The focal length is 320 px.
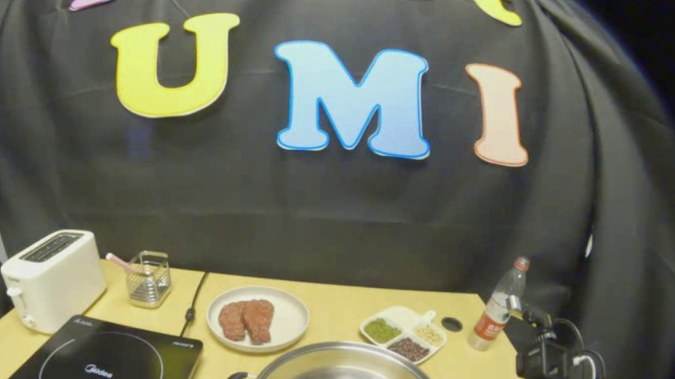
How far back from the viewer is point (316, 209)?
0.804m

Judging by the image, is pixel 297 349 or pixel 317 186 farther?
pixel 317 186

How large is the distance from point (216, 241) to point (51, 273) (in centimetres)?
44.6

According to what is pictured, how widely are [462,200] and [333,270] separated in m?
0.429

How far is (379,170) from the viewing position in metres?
0.804

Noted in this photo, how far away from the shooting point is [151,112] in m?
0.691

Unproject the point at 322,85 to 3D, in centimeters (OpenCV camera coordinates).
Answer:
(-1.7, -29.0, 74.5)

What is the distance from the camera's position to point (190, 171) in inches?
29.16

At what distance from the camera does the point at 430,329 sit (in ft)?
2.123

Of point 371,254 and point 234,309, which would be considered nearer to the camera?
point 234,309

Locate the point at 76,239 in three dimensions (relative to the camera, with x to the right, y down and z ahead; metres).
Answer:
(-0.578, 0.104, 0.524)

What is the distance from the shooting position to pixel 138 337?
0.411 m

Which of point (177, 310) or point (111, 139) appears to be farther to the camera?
point (111, 139)

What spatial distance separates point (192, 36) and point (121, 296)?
30.97 inches

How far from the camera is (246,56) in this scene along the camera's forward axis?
0.707 metres

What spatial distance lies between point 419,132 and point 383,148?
11.2 cm

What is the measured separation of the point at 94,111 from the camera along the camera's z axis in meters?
0.666

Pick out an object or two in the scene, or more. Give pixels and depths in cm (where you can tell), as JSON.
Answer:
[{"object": "wire basket", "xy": [148, 276]}, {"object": "white toaster", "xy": [52, 276], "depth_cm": 38.9}, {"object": "steel pot", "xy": [354, 374], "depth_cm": 44.8}, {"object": "divided bean tray", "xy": [405, 335], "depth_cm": 61.3}, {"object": "water bottle", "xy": [497, 310]}, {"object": "black induction cooktop", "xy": [87, 374], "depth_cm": 28.1}]
